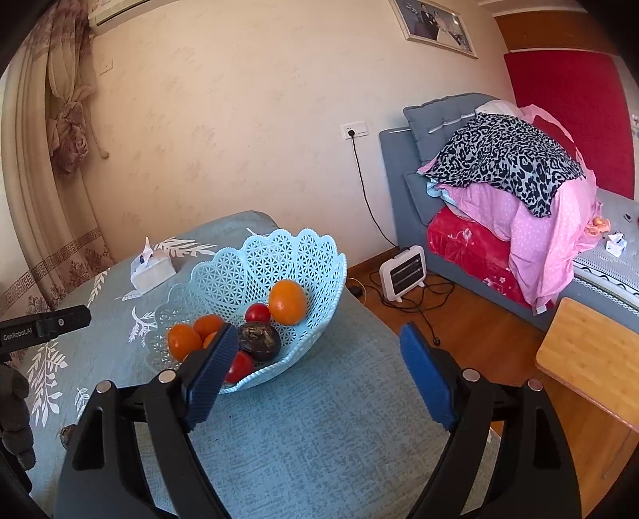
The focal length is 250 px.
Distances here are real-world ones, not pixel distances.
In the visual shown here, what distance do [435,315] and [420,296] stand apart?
0.584 ft

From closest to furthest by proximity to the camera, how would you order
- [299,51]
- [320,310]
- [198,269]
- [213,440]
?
[213,440]
[320,310]
[198,269]
[299,51]

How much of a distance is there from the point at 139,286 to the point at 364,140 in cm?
138.6

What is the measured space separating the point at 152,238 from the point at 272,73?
3.538 feet

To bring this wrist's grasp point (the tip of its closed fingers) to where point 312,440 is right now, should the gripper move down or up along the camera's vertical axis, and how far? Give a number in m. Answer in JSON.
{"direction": "down", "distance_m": 0.077}

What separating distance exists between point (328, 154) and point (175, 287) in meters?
1.24

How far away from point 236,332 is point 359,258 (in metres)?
1.53

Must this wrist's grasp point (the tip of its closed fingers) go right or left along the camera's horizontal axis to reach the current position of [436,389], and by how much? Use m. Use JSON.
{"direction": "right", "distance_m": 0.040}

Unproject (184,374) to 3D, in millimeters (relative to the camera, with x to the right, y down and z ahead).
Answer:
(-45, 39, 70)

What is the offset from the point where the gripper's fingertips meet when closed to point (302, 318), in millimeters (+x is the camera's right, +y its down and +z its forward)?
(-14, 17, 99)

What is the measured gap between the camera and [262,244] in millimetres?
307

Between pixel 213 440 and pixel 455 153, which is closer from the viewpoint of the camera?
pixel 213 440

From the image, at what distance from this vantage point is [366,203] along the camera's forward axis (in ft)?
4.88

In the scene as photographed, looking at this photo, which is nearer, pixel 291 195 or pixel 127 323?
pixel 127 323

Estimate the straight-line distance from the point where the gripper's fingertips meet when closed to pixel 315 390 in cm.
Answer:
6.8

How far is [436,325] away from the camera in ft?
3.55

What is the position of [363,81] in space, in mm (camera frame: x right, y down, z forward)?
(293, -1122, 1201)

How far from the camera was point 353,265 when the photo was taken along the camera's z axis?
160.7 cm

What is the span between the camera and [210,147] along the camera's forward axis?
1050mm

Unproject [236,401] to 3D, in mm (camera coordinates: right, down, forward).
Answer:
(-67, 116, 174)

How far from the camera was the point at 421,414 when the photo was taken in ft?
0.41

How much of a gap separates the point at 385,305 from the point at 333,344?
1.19 metres

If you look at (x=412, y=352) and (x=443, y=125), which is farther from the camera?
(x=443, y=125)

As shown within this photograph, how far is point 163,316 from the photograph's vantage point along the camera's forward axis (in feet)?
0.77

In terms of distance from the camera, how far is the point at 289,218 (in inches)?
52.60

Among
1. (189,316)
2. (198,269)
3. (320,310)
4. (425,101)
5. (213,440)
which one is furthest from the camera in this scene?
(425,101)

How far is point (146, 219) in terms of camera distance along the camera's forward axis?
1032 millimetres
